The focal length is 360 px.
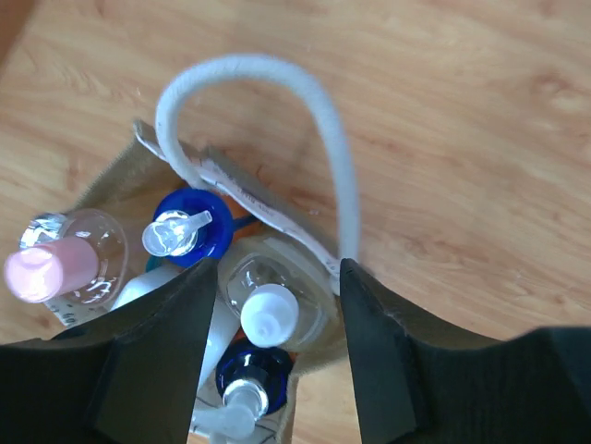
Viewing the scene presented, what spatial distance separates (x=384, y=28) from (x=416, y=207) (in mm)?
178

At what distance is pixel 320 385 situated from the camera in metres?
0.384

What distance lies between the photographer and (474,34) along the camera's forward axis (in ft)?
1.118

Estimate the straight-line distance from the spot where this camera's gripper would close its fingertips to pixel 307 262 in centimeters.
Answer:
8.4

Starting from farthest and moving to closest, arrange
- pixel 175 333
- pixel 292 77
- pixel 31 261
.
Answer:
pixel 31 261
pixel 292 77
pixel 175 333

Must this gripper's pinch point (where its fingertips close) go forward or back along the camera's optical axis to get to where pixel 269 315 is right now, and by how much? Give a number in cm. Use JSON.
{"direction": "forward", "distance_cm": 4.1}

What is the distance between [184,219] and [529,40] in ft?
1.178

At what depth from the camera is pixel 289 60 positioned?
0.358 metres

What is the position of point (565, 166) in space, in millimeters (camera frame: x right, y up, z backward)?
(264, 52, -344)

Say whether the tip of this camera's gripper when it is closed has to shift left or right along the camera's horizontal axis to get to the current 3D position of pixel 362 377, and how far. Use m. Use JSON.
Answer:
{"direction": "right", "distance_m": 0.026}

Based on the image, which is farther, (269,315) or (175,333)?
(269,315)

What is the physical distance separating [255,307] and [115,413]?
13.0 centimetres

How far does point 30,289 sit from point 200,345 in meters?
0.118

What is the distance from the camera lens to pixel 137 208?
0.255 meters

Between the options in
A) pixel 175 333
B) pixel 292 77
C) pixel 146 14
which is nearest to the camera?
pixel 175 333

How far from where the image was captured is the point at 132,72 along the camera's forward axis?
373mm

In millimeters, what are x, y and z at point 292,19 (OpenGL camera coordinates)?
(-1, 198, -355)

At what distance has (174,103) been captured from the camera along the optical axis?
16.2cm

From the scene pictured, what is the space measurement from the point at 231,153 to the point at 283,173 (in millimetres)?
58

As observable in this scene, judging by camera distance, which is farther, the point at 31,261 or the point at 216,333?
the point at 216,333

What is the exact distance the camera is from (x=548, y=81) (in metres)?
0.338

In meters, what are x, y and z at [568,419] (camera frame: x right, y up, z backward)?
(0.025, -0.018, -0.032)

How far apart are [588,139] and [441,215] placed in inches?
6.03

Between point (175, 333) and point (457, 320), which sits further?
point (457, 320)

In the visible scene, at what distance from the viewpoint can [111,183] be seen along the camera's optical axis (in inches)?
9.25

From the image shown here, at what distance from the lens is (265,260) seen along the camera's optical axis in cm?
22.5

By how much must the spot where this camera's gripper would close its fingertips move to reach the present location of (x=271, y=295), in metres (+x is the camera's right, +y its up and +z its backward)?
(-0.005, -0.022, -0.049)
